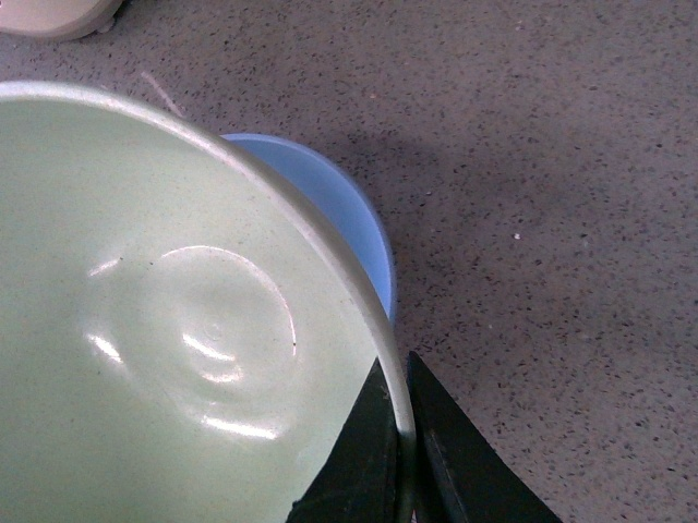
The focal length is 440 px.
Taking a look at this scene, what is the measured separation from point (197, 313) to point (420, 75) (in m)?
0.18

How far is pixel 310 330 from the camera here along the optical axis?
129mm

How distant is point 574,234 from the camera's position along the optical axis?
21.3cm

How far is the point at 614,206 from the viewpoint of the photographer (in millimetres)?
213

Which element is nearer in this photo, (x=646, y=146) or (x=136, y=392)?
(x=136, y=392)

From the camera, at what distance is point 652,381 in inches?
7.89

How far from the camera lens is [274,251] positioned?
123 mm

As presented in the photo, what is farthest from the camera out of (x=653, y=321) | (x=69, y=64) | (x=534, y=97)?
(x=69, y=64)

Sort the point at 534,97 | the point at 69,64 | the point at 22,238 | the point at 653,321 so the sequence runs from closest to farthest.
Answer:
1. the point at 22,238
2. the point at 653,321
3. the point at 534,97
4. the point at 69,64

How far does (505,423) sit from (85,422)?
0.575ft

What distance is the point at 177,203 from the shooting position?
0.400ft

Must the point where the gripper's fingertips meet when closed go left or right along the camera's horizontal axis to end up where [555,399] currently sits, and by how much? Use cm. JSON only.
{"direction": "right", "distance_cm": 9.0}

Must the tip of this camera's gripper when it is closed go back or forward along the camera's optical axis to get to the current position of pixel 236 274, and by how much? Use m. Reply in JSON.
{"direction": "forward", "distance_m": 0.033}

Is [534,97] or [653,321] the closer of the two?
[653,321]

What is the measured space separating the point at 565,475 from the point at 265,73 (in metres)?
0.26

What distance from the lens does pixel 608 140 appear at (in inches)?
8.56

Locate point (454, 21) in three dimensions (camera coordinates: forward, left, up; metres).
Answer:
(0.237, -0.057, 0.135)

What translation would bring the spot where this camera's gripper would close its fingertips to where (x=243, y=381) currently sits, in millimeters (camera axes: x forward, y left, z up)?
(39, 42, -15)

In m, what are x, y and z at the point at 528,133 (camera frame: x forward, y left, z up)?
(0.223, -0.092, 0.069)

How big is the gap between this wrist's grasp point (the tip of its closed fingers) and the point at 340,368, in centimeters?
2.4

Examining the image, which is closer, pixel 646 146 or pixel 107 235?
pixel 107 235

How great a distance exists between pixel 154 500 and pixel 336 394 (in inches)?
2.79

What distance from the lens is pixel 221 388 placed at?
0.463 ft

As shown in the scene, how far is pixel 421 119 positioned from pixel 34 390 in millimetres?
205

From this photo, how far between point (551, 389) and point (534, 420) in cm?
1.6

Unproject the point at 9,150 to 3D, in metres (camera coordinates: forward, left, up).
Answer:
(0.103, 0.081, 0.028)

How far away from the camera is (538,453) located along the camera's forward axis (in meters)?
0.20
